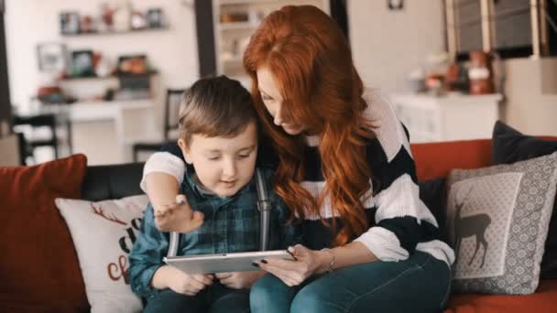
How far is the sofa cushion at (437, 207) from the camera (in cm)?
228.1
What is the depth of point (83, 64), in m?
8.859
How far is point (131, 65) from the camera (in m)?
8.852
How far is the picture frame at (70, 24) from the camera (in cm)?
890.6
